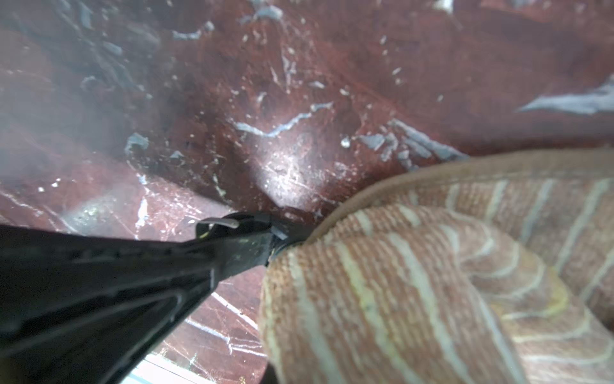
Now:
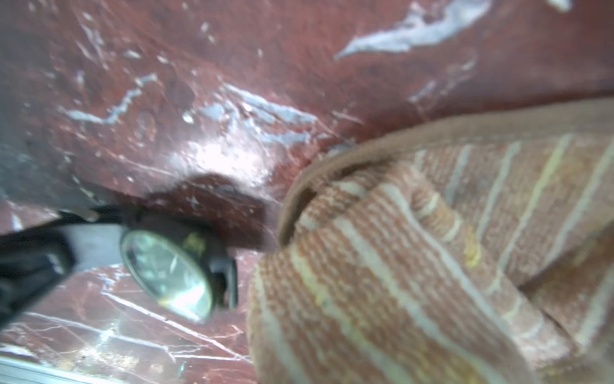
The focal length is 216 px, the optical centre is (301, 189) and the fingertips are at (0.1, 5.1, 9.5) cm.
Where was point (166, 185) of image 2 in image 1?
[298, 195]
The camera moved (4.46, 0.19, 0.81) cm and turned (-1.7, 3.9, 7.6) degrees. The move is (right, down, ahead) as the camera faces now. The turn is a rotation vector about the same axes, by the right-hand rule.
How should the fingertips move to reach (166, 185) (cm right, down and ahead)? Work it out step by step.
In image 1: (298, 195)
Lens distortion: small
Without the rotation = (298, 195) rotated by (1.7, -3.9, -7.6) degrees = (284, 190)
Parallax in x = 284 - 166 = 118 px
Pixels from centre = 284 - 301 = -17 px
Depth = (focal length × move right - pixels from centre × move ahead) / parallax = (216 × 4.46 - (-17) × 0.81) / 118 = (963.36 - (-13.77)) / 118 = 977.13 / 118 = 8.3 cm
Right of the camera = (x - centre x) × depth / focal length = (166 - 301) × 8.3 / 216 = -5.2 cm
Down from the camera = (y - centre y) × depth / focal length = (185 - 189) × 8.3 / 216 = -0.2 cm
Offset = (right, down, depth) - fingertips = (-5.2, -0.2, 8.3) - (0.1, 5.1, 9.5) = (-5.3, -5.3, -1.2) cm
Between the fingers? no
